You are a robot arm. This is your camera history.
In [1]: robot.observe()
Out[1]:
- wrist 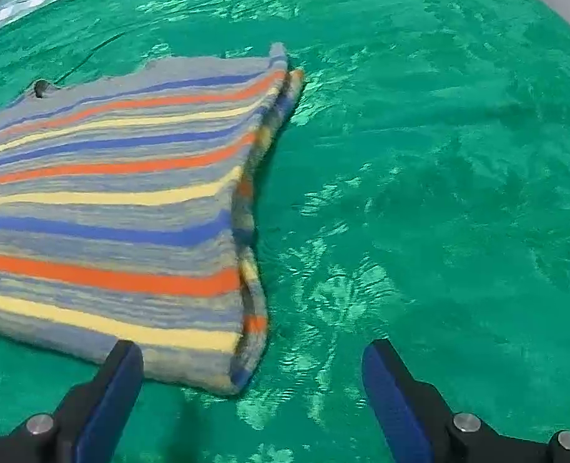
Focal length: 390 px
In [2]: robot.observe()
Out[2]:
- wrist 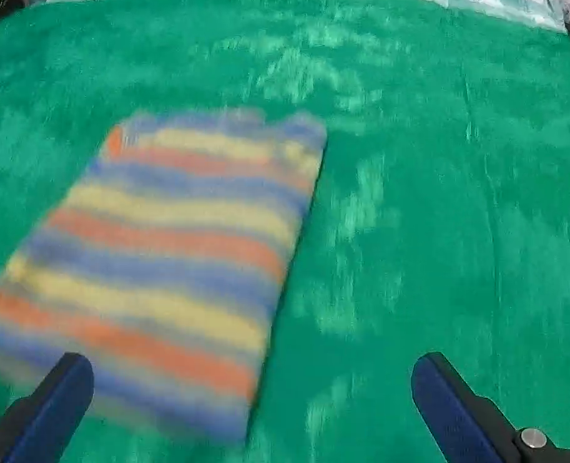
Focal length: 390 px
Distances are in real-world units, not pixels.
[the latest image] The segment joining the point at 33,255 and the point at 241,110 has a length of 24.0 cm.
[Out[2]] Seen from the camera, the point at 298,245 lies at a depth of 25.7 cm.
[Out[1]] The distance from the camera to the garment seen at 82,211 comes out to 20.6 cm.
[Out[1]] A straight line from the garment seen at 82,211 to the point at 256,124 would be 11.7 cm long.
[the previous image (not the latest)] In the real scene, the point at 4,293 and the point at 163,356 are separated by 11.6 cm, point to point.
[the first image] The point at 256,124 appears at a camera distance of 23.0 cm.
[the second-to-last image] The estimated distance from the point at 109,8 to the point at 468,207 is 67.9 cm.
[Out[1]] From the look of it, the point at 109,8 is 56.0 cm from the camera.
